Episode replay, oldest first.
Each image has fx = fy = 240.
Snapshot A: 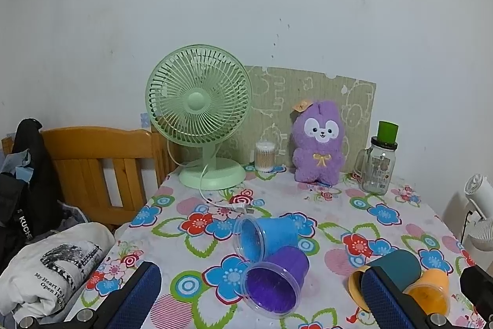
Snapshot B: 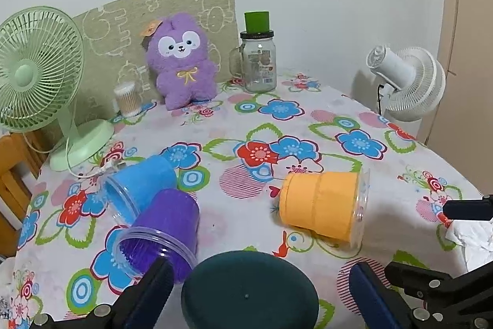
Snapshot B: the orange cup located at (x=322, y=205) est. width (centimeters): 7.7
